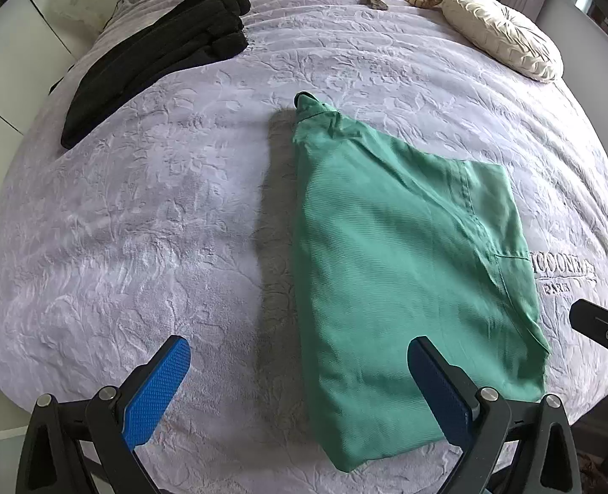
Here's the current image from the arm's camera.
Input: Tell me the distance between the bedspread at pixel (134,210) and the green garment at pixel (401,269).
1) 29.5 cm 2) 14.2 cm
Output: 1) 29.5 cm
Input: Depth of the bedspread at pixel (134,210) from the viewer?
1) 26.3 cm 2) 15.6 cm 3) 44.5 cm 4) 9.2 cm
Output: 1) 26.3 cm
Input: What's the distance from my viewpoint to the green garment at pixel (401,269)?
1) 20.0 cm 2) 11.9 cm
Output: 1) 20.0 cm
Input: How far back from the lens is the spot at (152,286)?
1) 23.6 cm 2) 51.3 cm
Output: 1) 23.6 cm
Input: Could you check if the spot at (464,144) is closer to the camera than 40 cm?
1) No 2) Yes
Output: 2) Yes
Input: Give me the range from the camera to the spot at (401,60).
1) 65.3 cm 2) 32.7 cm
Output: 2) 32.7 cm
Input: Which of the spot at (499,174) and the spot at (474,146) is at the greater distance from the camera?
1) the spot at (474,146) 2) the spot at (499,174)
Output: 1) the spot at (474,146)
